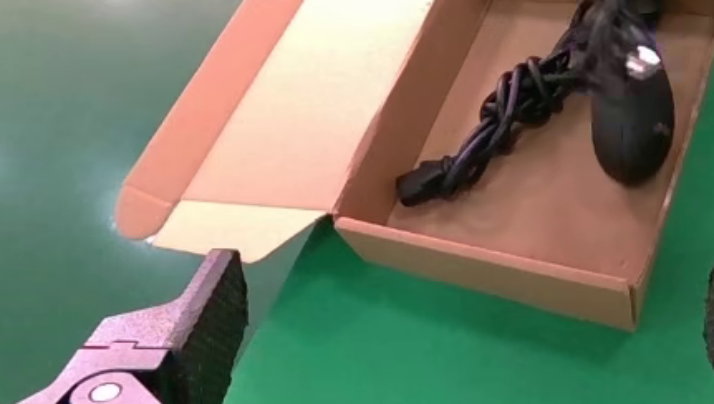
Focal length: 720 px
From the camera, how far is pixel 358,158 in millimetres? Number only.
Answer:
465
From this vantage point, how far off is pixel 411,177 in millimetres? Number only.
Answer:
475
What distance is pixel 294,235 from the camera at in millimetres? Number only.
Answer:
463
